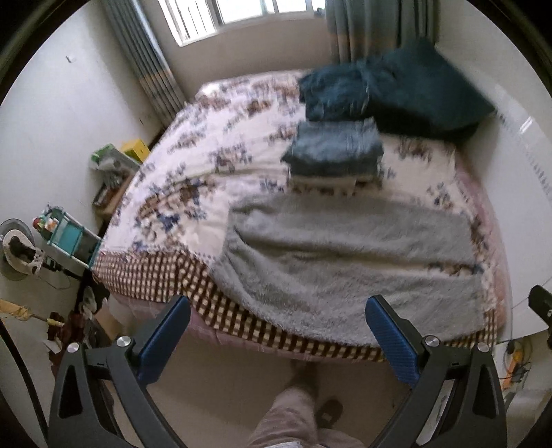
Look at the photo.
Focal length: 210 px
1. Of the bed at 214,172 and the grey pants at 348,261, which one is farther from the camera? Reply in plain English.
When the grey pants at 348,261 and the bed at 214,172 are compared by camera distance, the farther is the bed.
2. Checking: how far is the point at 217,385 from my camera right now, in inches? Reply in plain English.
From where the picture was taken, the point at 217,385 is about 32.3in away.
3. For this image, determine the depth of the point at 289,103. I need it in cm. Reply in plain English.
From the viewpoint of this photo, the point at 289,103 is 104.1cm away.
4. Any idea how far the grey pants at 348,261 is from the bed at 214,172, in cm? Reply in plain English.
The segment joining the grey pants at 348,261 and the bed at 214,172 has a length of 64.1cm.
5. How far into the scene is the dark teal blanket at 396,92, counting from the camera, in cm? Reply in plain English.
Measured from the camera, the dark teal blanket at 396,92 is 73.0cm away.
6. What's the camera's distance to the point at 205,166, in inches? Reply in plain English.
The camera sees the point at 205,166 at a depth of 33.9in.
